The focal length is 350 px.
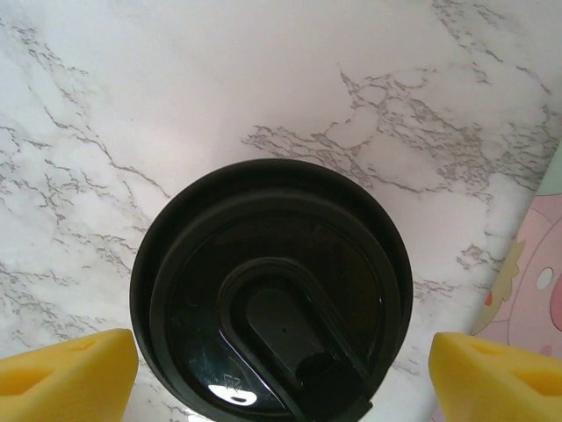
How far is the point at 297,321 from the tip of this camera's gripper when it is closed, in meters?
0.010

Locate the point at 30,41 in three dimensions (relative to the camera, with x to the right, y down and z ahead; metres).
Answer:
(-0.135, -0.093, 0.185)

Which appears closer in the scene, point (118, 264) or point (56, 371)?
point (56, 371)

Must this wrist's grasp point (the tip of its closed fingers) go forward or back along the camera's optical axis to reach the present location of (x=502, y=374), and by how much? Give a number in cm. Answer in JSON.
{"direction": "back", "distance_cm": 2.7}

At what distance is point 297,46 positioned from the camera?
169 millimetres

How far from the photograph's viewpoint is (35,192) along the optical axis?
187 millimetres

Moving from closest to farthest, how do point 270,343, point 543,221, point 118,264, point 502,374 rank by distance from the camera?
point 502,374, point 270,343, point 543,221, point 118,264

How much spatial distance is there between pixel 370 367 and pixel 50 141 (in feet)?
0.631

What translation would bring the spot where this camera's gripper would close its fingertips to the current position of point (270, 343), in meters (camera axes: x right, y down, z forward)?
(-0.004, 0.002, 0.008)

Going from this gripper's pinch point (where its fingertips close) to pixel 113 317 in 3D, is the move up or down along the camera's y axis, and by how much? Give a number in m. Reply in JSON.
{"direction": "down", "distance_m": 0.020}

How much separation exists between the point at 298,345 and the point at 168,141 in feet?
0.409

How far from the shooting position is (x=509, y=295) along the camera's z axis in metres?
0.154

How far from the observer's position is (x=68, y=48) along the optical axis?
0.183 metres

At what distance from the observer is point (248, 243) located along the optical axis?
3.92 inches

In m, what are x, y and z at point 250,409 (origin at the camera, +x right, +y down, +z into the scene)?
(-0.010, 0.062, 0.110)

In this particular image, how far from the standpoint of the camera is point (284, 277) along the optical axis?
9.9cm

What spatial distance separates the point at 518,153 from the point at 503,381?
0.130 meters

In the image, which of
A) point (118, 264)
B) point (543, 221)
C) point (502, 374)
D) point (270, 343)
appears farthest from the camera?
point (118, 264)

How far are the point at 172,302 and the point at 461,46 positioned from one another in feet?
0.547

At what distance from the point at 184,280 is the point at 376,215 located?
0.206ft

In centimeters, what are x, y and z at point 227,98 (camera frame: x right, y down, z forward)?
(-2.7, -5.8, 17.3)

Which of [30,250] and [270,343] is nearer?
[270,343]

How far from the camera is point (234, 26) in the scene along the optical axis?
6.77 inches

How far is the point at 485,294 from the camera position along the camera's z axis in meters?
0.161

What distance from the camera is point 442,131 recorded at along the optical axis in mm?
162

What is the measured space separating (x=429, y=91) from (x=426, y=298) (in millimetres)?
98

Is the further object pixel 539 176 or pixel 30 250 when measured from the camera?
pixel 30 250
